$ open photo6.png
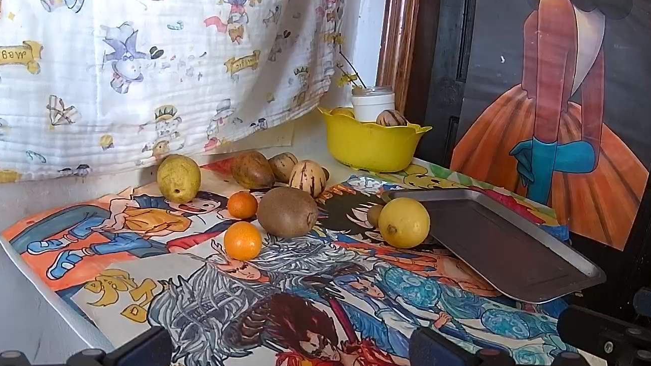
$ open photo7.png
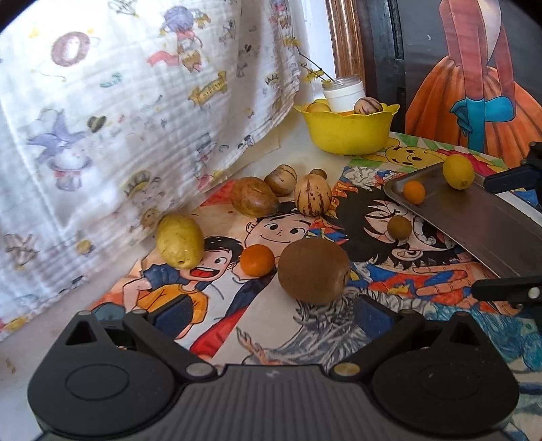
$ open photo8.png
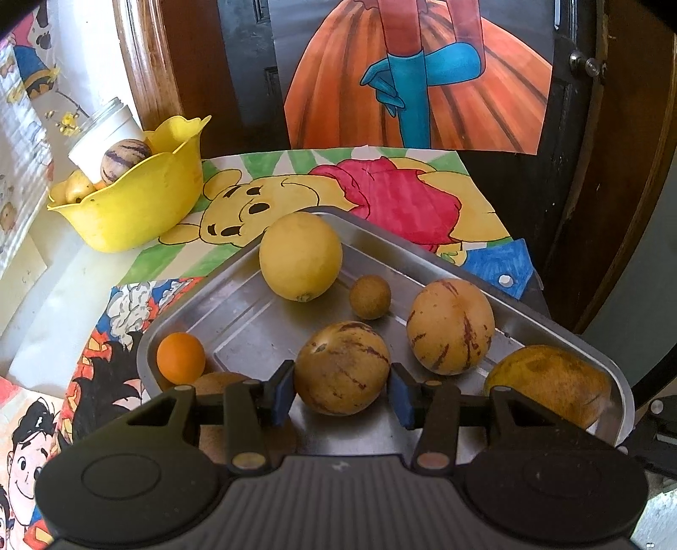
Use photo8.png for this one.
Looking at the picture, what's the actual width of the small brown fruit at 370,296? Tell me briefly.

Looks like 2.7 centimeters.

